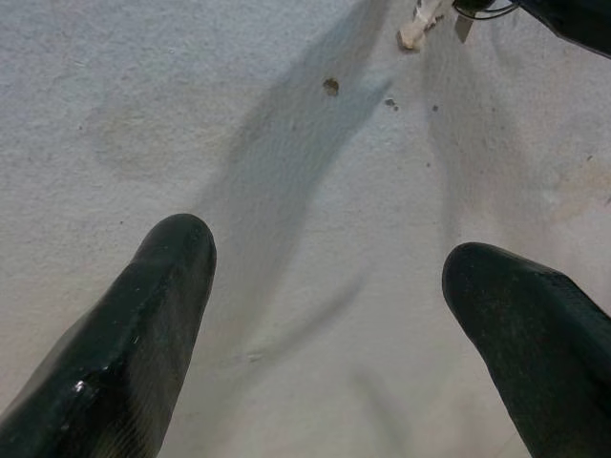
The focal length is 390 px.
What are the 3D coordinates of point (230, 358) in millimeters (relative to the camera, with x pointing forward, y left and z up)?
(260, 52, -87)

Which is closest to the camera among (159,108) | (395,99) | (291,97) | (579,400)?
(579,400)

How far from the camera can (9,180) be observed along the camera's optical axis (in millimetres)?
149

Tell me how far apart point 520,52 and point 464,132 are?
0.054m

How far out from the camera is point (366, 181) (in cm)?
22.8

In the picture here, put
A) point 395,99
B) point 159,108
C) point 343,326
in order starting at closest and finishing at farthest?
1. point 159,108
2. point 395,99
3. point 343,326

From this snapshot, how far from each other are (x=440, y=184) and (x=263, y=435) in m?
0.252

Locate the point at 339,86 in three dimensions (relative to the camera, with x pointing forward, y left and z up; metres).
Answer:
(0.189, -0.015, 0.069)

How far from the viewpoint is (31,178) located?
5.98 inches

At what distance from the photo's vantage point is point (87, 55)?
13.9cm

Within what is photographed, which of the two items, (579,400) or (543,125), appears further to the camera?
(543,125)

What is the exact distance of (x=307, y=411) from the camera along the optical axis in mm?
341

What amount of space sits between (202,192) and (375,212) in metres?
0.110

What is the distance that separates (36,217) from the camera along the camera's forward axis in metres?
0.160

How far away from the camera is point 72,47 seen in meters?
0.136

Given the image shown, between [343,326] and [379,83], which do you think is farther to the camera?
[343,326]

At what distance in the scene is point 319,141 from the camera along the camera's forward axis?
200 millimetres

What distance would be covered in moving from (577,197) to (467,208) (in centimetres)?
13.2

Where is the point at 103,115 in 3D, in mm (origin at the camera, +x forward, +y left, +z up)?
(151, 80, 44)

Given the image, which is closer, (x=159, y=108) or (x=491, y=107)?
(x=159, y=108)

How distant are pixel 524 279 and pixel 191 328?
0.069 meters

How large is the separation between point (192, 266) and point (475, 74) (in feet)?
0.686

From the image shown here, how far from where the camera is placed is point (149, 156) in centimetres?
16.7
